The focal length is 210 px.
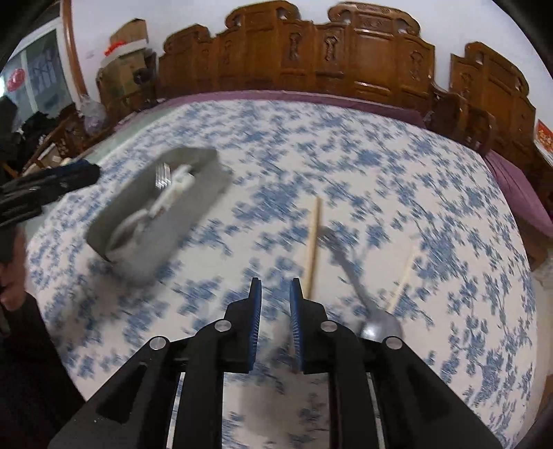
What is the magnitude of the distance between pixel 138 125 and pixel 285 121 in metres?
0.61

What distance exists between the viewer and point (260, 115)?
1.640 feet

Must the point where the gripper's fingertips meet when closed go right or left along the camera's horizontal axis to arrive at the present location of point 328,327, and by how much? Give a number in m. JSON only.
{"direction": "right", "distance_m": 0.020}

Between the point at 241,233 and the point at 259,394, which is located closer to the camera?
the point at 259,394

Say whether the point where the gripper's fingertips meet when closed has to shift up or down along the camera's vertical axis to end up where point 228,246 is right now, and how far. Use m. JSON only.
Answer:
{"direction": "up", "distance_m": 0.021}

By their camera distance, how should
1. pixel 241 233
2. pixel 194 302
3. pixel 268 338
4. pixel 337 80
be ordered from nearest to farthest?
pixel 268 338 < pixel 194 302 < pixel 241 233 < pixel 337 80

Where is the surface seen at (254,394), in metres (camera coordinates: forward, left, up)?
(0.139, 0.017, -0.134)

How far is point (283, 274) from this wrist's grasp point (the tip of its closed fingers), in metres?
0.08

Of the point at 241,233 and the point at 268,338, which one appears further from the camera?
the point at 241,233

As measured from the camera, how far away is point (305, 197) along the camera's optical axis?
28.1cm

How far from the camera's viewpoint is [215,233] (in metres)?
0.25

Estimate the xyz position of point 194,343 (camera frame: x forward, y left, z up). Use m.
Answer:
(0.067, 0.030, -0.041)

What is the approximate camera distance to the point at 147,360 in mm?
55

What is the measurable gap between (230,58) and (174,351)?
1622 mm

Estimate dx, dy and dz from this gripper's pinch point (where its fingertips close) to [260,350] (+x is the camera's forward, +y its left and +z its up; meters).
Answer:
(0.035, 0.014, -0.065)

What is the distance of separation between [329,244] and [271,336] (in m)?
0.12

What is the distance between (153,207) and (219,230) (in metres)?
0.10

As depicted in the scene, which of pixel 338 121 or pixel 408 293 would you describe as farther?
pixel 338 121

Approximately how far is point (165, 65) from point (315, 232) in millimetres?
2053

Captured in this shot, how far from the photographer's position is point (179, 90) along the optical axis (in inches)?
53.22

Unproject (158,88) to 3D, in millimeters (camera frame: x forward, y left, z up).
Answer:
(1410, 1076, 1338)

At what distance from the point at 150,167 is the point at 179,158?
0.176 ft

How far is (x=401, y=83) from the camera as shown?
0.78m

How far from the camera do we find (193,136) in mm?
458

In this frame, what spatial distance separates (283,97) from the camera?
958 mm

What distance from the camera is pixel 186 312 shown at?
18.9cm

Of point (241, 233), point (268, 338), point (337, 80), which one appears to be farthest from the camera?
point (337, 80)
